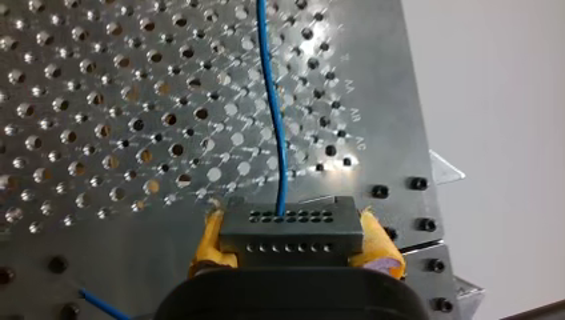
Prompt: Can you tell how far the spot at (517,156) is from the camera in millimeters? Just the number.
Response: 335

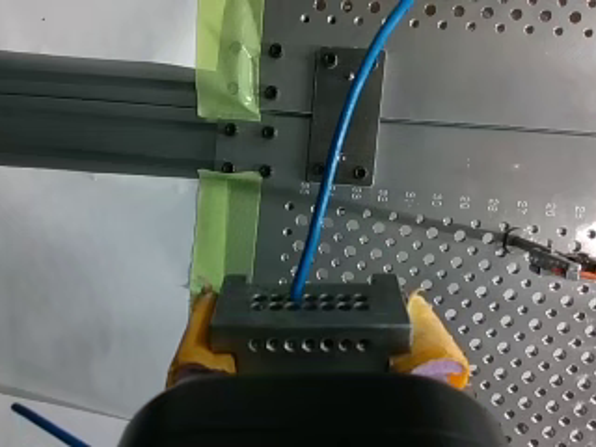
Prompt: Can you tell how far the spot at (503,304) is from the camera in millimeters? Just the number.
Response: 416

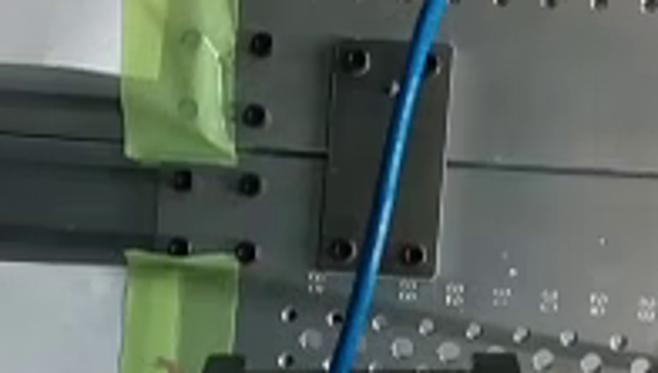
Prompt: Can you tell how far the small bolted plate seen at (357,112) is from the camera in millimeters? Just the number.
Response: 435

